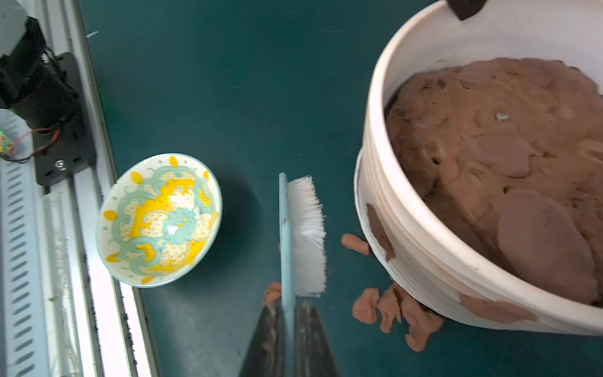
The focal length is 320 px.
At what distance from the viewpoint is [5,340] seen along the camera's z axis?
0.322 metres

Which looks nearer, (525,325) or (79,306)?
(525,325)

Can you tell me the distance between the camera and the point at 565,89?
24.8cm

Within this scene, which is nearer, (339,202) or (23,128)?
(339,202)

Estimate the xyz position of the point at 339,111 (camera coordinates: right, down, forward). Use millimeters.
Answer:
(48, -93, 404)

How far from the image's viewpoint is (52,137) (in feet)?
1.288

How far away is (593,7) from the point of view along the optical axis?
22.3 centimetres

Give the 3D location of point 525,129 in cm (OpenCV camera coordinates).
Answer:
(16.2, -4.1, 24.3)

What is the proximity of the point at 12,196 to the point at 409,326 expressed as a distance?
47.7 cm

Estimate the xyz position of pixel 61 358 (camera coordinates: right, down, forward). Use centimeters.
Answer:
(-23.4, 15.2, 31.4)

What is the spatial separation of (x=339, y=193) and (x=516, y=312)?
0.212 meters

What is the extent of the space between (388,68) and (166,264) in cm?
26.8

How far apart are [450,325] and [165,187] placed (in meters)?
0.305

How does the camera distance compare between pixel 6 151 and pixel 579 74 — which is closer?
pixel 579 74

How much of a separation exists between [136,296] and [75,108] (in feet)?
0.839

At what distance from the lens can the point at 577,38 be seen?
0.795 feet

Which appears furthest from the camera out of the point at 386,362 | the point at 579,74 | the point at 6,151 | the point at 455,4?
the point at 6,151

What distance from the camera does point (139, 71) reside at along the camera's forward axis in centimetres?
44.5

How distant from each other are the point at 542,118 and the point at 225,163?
0.995 ft

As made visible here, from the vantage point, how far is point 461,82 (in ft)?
0.845

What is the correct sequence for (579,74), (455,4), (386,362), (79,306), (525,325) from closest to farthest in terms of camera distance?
1. (525,325)
2. (455,4)
3. (579,74)
4. (386,362)
5. (79,306)

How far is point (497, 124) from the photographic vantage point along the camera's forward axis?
0.798 feet

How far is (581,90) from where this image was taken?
9.77 inches
